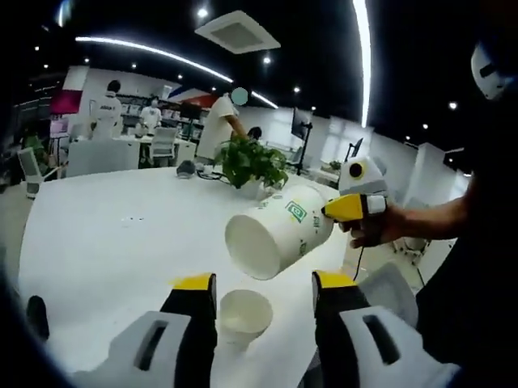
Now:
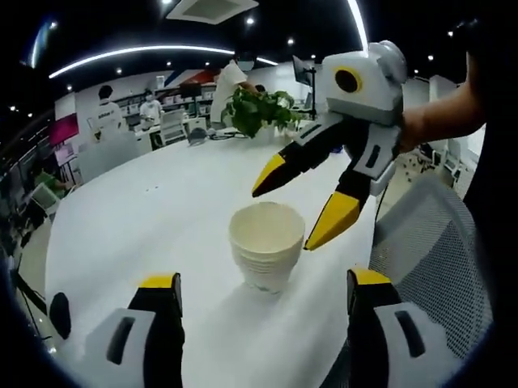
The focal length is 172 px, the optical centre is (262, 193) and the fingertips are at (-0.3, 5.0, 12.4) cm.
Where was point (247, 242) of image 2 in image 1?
[224, 316]
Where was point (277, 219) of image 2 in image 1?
[251, 306]
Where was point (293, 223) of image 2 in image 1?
[264, 313]
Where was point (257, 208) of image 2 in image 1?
[238, 294]
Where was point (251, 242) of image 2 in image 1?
[227, 317]
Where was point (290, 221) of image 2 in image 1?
[262, 311]
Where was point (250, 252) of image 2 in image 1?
[224, 325]
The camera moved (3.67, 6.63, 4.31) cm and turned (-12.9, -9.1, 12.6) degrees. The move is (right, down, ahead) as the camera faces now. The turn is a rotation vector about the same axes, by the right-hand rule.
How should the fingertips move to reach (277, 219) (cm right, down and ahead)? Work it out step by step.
In image 1: (251, 306)
Lens distortion: too large to triangulate
Estimated depth ≈ 17.0 cm
Right of the camera = (x − centre x) × depth ÷ focal length = (277 − 262) × 17.0 ÷ 172 = 1.5 cm
Down from the camera = (y − centre y) × depth ÷ focal length = (219 − 193) × 17.0 ÷ 172 = 2.6 cm
Offset = (right, down, depth) − fingertips = (1.5, 2.6, 17.0) − (-0.3, 5.0, 12.4) = (1.8, -2.4, 4.6) cm
If I closed now, would that point be between the fingertips? no
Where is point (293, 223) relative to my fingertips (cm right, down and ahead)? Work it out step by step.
In image 1: (264, 313)
Lens distortion: too large to triangulate
Estimated depth ≈ 16.4 cm
Right of the camera = (x − centre x) × depth ÷ focal length = (293 − 262) × 16.4 ÷ 172 = 3.0 cm
Down from the camera = (y − centre y) × depth ÷ focal length = (223 − 193) × 16.4 ÷ 172 = 2.9 cm
Offset = (right, down, depth) − fingertips = (3.0, 2.9, 16.4) − (-0.3, 5.0, 12.4) = (3.3, -2.1, 4.0) cm
If I closed now, would that point be between the fingertips? no
